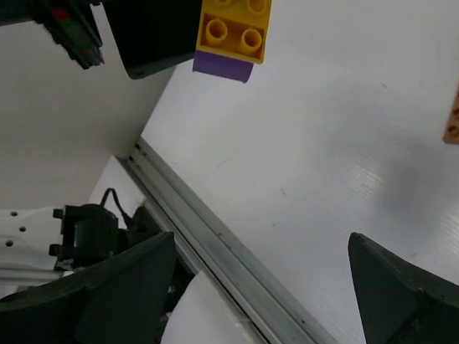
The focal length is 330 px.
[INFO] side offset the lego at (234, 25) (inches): 0.5 to the left
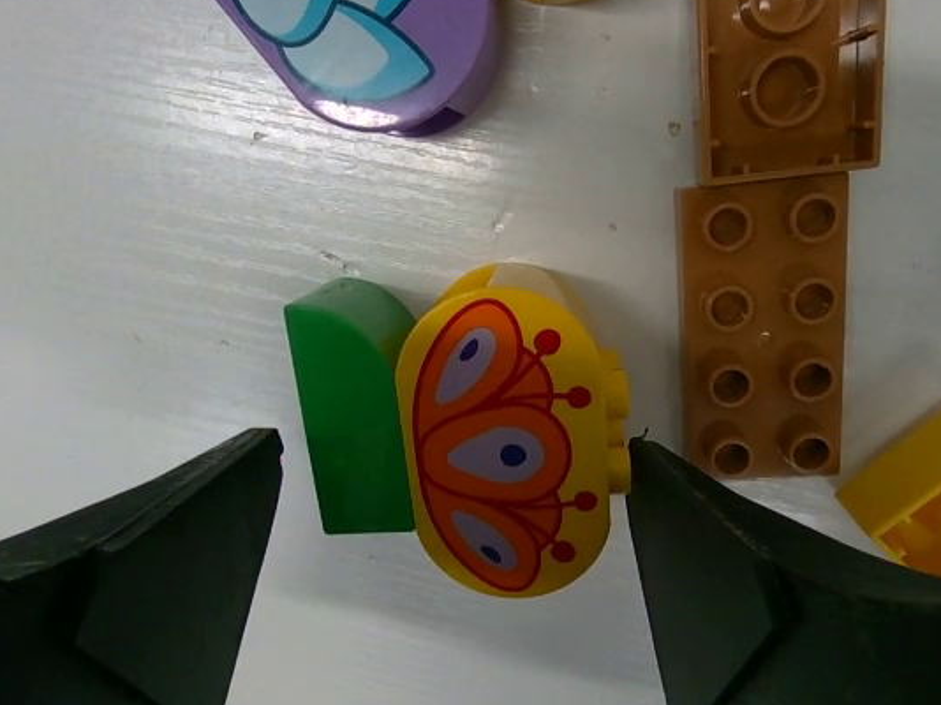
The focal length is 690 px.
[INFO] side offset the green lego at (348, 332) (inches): 0.7 to the left
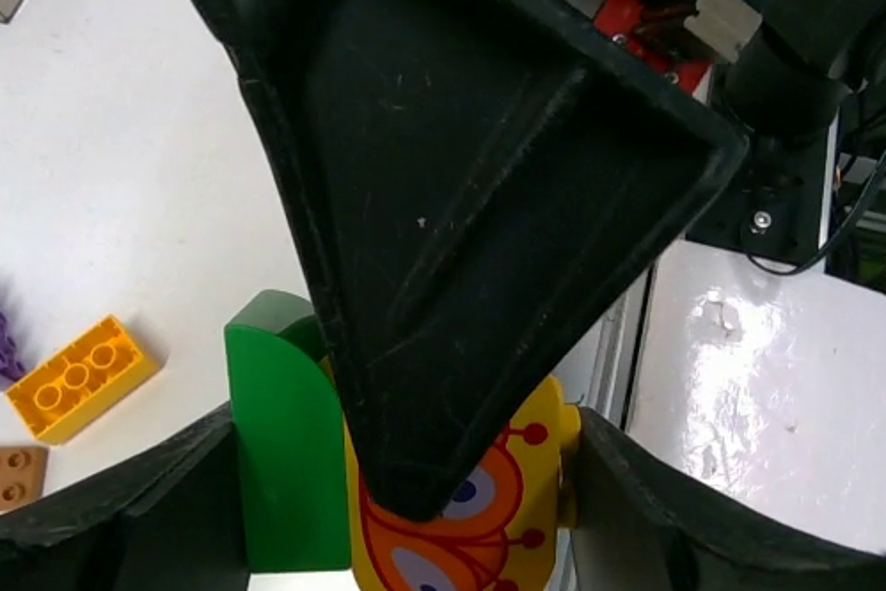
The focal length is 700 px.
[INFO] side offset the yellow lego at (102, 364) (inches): 6.6 to the left
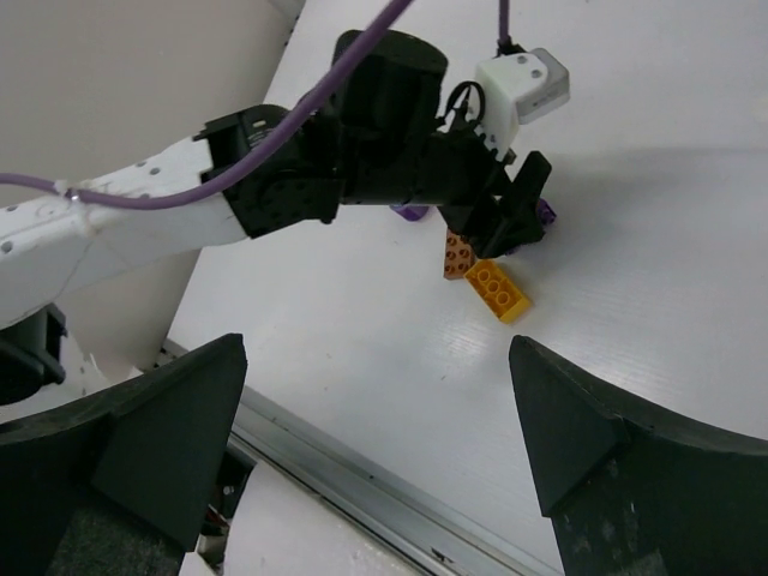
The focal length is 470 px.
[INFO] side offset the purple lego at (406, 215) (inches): 0.7 to the right
